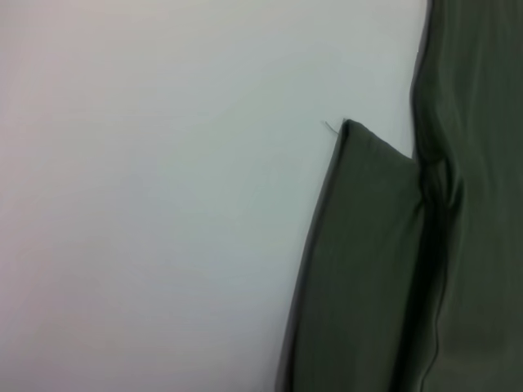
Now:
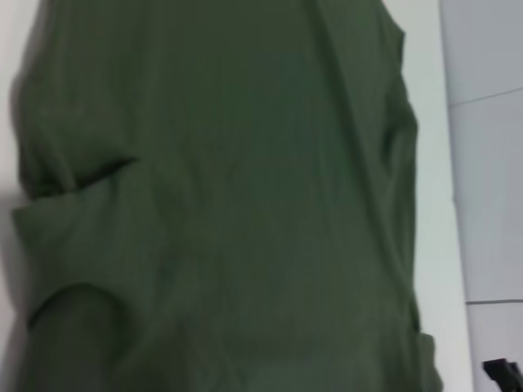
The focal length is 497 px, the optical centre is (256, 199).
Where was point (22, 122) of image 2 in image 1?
[418, 105]
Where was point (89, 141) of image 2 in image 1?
[450, 125]
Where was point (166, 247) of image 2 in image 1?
[474, 217]
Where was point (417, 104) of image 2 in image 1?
out of view
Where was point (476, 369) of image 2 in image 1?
out of view
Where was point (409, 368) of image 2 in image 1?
out of view
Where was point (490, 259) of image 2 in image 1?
out of view
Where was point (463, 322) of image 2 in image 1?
out of view
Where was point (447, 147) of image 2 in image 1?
out of view
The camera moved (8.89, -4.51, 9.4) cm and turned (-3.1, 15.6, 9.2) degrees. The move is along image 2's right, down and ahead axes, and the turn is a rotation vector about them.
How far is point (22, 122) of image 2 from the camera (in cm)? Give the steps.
Same point in image 1: (418, 105)
Lens distortion: small
Corrected for the turn = (418, 105) rotated by (3.1, -15.6, -9.2) degrees = (261, 68)
Shift in x = 261 - 22 = 239 px
Pixels from centre = 261 - 256 = 5 px
Depth = (focal length * move right - pixels from centre * move ahead) / shift = (497 * 8.89 - 5 * 9.4) / 239 = (4418.33 - 47) / 239 = 4371.33 / 239 = 18.3 cm
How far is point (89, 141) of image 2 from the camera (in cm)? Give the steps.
Same point in image 1: (450, 125)
Lens distortion: small
Corrected for the turn = (450, 125) rotated by (3.1, -15.6, -9.2) degrees = (292, 84)
Shift in x = 292 - 89 = 203 px
Pixels from centre = 292 - 256 = 36 px
Depth = (focal length * move right - pixels from centre * move ahead) / shift = (497 * 8.89 - 36 * 9.4) / 203 = (4418.33 - 338.4) / 203 = 4079.93 / 203 = 20.1 cm
